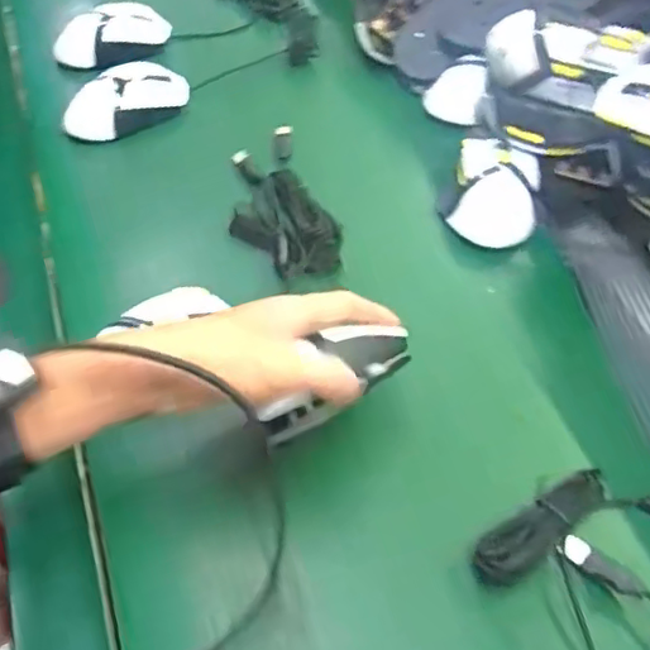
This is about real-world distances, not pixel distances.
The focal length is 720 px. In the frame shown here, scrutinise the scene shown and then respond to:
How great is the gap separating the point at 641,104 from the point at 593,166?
8.8cm

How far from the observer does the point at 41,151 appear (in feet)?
2.239

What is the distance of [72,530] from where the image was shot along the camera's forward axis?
428mm

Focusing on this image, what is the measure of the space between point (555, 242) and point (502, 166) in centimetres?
7.7

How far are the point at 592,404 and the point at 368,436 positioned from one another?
0.547ft

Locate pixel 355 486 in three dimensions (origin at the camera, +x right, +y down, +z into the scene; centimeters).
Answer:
(2.1, 12.5, 57.9)

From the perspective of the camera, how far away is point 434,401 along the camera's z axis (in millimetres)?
601

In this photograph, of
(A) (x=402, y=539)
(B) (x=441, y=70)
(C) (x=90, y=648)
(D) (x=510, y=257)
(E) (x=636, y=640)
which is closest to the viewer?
(C) (x=90, y=648)

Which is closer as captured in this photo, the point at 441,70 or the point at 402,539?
the point at 402,539

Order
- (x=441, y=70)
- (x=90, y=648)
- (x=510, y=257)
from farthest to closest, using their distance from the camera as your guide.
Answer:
(x=441, y=70)
(x=510, y=257)
(x=90, y=648)

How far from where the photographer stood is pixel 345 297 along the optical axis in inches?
17.61

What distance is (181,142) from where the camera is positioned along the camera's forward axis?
0.669m

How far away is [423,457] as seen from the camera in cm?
58.2

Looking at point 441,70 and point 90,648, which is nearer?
point 90,648

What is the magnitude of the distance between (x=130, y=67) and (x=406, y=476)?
461mm

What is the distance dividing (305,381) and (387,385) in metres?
0.229

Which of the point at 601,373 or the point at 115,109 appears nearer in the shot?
the point at 601,373

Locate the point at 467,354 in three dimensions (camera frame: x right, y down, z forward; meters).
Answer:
(0.112, 0.023, 0.608)

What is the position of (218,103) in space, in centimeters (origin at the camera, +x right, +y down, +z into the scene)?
(-11.0, -22.6, 71.6)

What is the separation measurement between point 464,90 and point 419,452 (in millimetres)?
360

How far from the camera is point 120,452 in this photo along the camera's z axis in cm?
49.5

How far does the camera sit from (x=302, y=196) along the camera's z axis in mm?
626

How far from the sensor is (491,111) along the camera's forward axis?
67.9cm
